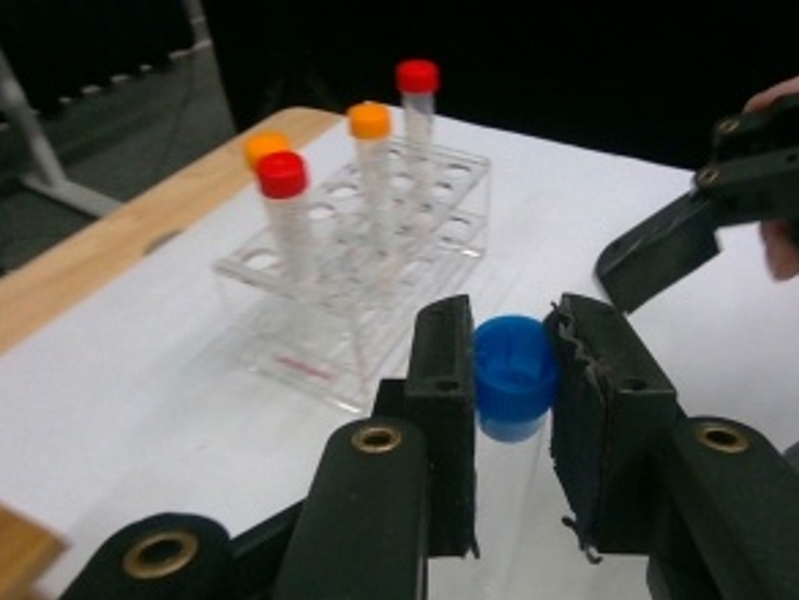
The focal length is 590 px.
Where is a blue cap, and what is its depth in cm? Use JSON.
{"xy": [516, 369], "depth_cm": 9.8}
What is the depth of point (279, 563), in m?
0.065
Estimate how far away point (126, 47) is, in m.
2.116
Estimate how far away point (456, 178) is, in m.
0.345
